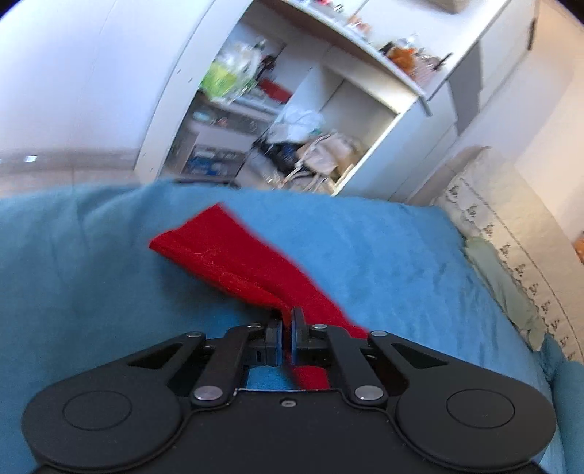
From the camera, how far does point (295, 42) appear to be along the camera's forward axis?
30.75 inches

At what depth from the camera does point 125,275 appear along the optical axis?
133 mm

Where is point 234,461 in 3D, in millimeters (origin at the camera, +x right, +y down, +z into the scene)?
(-11, 39, 40)

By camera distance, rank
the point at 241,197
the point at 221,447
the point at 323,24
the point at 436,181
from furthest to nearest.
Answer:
the point at 436,181 > the point at 323,24 > the point at 241,197 > the point at 221,447

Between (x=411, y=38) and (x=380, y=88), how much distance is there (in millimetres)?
316

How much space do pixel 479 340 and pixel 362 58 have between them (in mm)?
820

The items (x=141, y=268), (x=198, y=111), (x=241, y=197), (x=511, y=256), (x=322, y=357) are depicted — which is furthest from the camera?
(x=511, y=256)

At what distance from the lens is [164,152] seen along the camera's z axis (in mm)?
731

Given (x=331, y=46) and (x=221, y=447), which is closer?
(x=221, y=447)

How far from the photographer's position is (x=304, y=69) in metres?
0.790

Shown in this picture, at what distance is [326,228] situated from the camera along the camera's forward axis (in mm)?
322

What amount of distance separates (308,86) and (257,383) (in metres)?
0.975

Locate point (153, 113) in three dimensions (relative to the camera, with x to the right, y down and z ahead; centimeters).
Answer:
(-46.3, -47.9, 74.0)

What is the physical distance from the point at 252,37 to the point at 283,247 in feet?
2.789

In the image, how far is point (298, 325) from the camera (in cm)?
11.6

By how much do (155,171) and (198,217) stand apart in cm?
73.3

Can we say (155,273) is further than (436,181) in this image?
No

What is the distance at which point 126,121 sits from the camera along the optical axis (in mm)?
695

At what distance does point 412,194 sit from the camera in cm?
167.4

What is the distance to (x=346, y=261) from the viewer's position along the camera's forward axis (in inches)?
11.82

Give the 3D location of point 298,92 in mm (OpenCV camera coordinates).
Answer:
(27, -576, 842)

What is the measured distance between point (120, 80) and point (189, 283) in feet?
2.720
